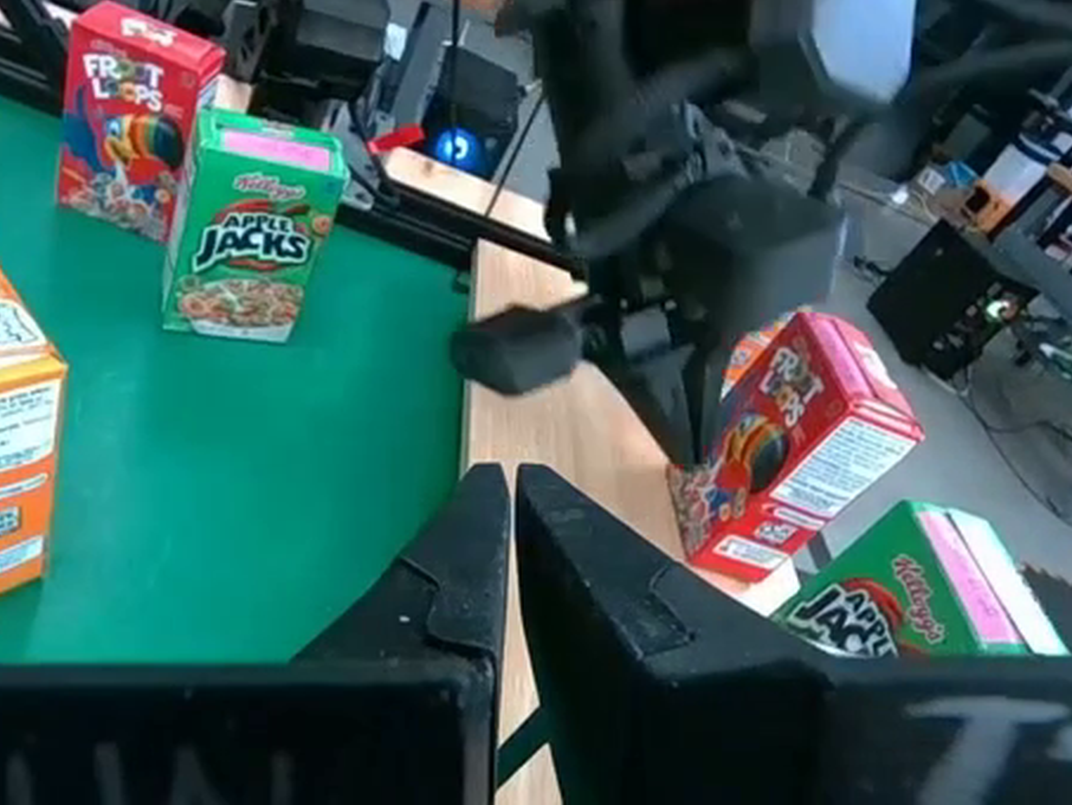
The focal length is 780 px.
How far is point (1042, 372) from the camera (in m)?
3.112
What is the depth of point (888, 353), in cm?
302.3
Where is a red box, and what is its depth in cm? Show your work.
Pixel: (793, 448)
Edge pixels: (680, 533), (879, 358)
Apparent size = √((879 − 680)² + (533 − 358)²) = 265 px
Physical size ≈ 13.0 cm
Distance = focal length × physical size / apparent size = 780 × 13.0 / 265 = 38.3 cm
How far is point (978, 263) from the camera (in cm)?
288.3
